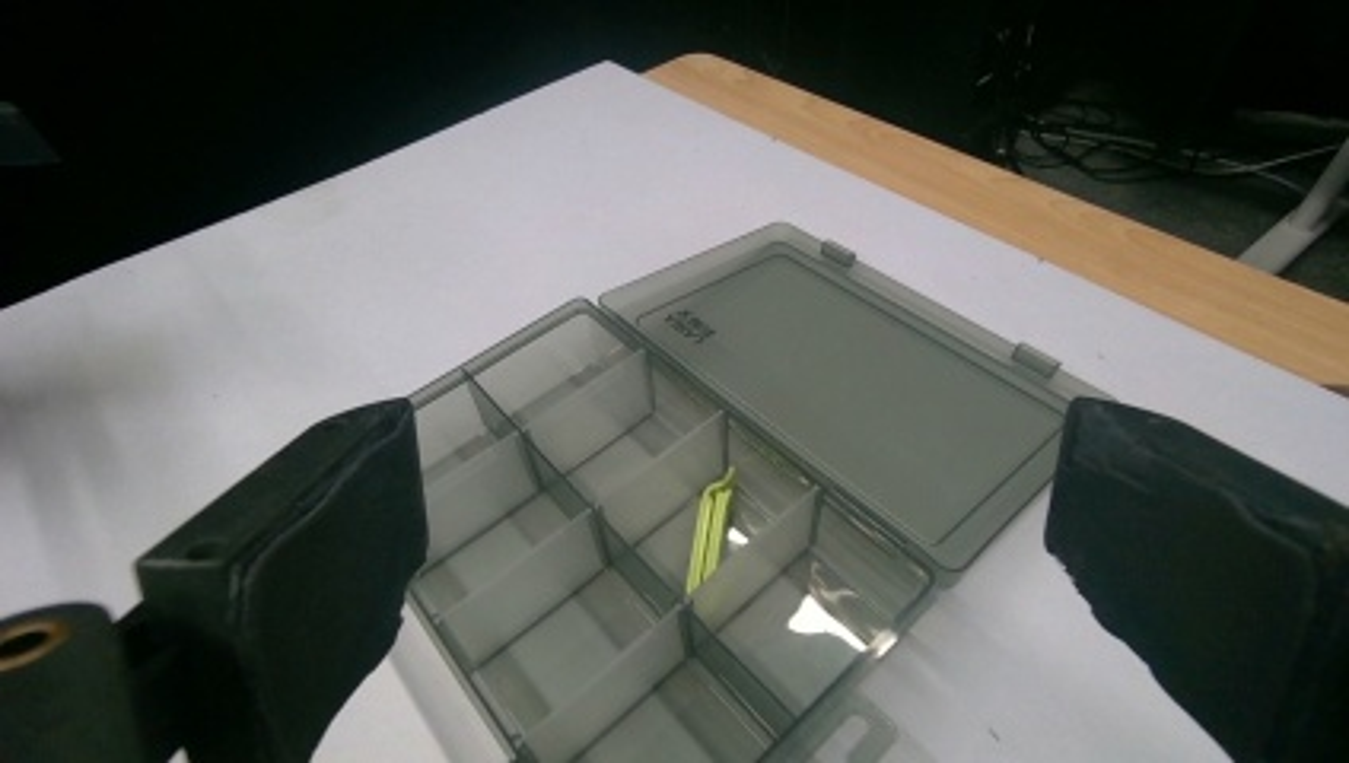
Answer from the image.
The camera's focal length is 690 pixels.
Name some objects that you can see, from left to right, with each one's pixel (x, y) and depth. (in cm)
- gray plastic compartment box: [679, 516]; 28.3 cm
- yellow-green plastic clip: [714, 510]; 27.7 cm

